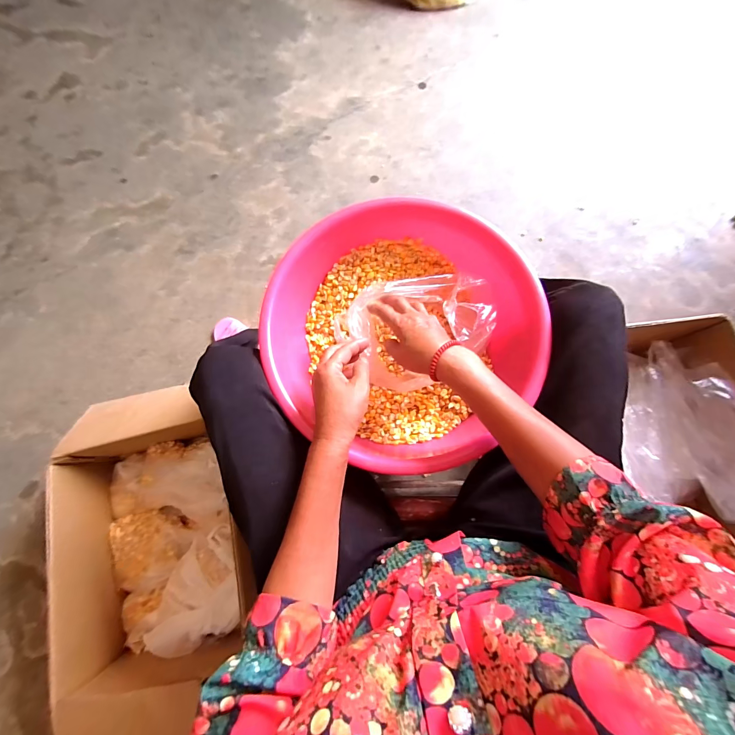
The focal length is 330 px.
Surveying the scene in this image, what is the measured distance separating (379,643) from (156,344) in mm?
957

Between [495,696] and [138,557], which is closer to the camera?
[495,696]

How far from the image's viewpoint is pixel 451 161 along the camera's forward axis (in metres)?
0.974

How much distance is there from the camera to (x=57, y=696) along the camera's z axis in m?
0.514

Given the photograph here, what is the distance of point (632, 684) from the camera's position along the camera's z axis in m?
0.148

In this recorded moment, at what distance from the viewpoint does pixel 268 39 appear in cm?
111.0

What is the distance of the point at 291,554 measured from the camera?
31.0 cm

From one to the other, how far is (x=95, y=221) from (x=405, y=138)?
899mm

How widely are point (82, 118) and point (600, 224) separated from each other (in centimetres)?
157.8

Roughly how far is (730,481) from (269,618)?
0.798 m

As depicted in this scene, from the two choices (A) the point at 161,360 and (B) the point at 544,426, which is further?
(A) the point at 161,360

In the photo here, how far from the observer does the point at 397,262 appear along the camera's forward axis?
0.515m

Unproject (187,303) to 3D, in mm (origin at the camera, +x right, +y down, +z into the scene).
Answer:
(-477, -170, 886)

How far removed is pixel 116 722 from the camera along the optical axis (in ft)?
1.539

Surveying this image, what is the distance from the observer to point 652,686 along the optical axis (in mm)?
146

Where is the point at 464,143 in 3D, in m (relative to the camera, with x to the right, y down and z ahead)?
(0.287, -0.667, 0.993)

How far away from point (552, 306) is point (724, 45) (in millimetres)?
1704

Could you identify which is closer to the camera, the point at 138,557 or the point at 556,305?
the point at 556,305

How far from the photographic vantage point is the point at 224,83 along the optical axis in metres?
1.046

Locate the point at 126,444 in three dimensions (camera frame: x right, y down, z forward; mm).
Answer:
(-453, 145, 628)

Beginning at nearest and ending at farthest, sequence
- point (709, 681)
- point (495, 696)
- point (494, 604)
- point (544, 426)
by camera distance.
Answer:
point (709, 681)
point (495, 696)
point (494, 604)
point (544, 426)

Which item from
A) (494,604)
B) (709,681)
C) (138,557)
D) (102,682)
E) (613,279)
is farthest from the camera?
(613,279)

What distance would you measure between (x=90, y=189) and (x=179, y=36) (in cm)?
56.8
